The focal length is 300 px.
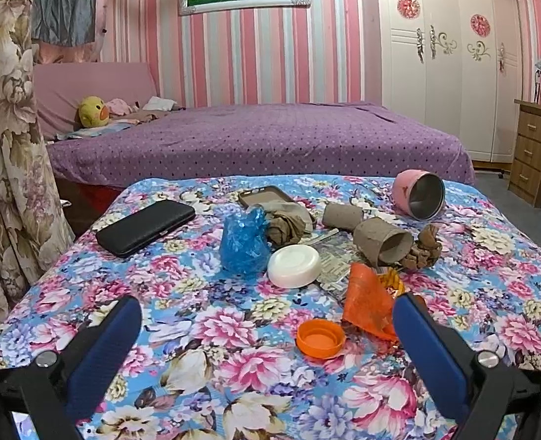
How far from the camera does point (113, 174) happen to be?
46.42 inches

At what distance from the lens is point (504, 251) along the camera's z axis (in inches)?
13.21

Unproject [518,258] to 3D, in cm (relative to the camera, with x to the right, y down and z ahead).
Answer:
(34.6, 5.8, 31.8)

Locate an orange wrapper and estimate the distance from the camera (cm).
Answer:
[366,301], 25.8 cm

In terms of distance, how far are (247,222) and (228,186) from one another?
270 millimetres

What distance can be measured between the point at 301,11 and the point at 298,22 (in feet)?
0.414

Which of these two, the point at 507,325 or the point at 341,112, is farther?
the point at 341,112

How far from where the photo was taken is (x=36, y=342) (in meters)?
0.218

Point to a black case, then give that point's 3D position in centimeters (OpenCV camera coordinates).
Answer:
[144,227], at (-18.6, 1.2, 42.1)

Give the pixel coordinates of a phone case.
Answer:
(265, 197)

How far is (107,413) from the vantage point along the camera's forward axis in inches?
6.83

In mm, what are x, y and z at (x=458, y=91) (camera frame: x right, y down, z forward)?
(1667, -1108, 2131)

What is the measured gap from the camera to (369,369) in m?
0.214

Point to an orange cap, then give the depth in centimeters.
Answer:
(320, 338), 25.2 centimeters

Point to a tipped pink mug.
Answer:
(418, 195)

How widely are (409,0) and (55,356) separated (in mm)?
2850

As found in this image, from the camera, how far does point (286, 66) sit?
2748mm

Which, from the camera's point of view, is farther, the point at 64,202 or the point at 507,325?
the point at 64,202

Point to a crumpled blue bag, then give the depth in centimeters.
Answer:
(242,242), 31.8 centimeters

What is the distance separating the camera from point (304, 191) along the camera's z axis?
0.544 m

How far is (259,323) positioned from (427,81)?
2.616 meters

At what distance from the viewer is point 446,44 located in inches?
77.73
